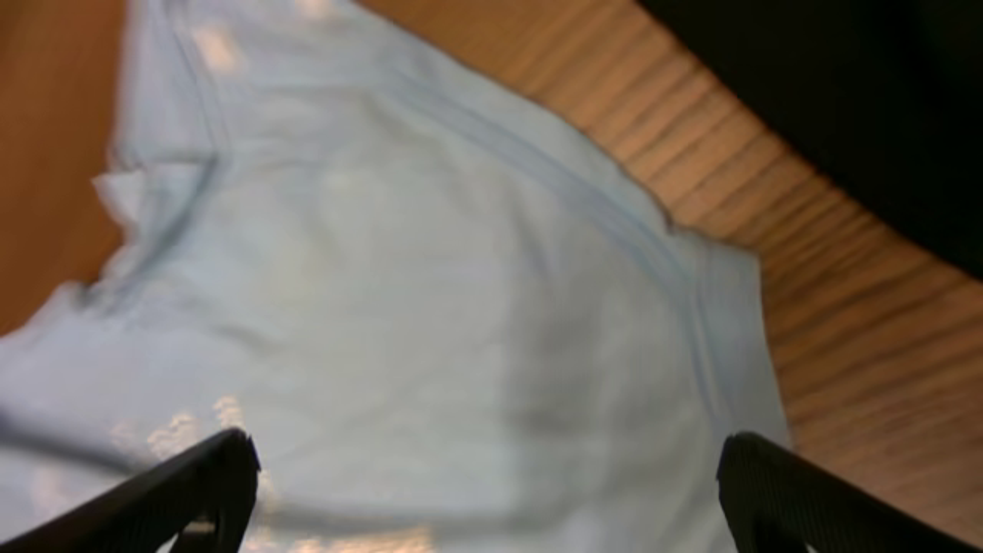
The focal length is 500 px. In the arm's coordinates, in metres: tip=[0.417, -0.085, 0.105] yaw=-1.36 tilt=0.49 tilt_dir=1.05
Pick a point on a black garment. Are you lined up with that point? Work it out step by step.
Black garment: at (854, 71)
Where the gripper would land: (589, 336)
Offset right in the picture ≈ 0.077 m
Offset up in the picture ≈ 0.088 m
Picture right, in the arm's axes = (cos(yaw), sin(yaw)) = (cos(-1.36), sin(-1.36)) = (0.209, -0.978)
Picture up, in the arm's axes = (-sin(yaw), cos(yaw)) = (0.978, 0.209)
Move = offset right × picture right + offset up × picture up = 0.077 × (0.209, -0.978) + 0.088 × (0.978, 0.209) = (0.102, -0.057) m
Target = tip + move = (0.417, -0.085) + (0.102, -0.057) = (0.519, -0.142) m
Distance to move = √(0.102² + (-0.057)²) = 0.117 m
Lined up (within 0.02 m)? 0.117 ≥ 0.02, so no
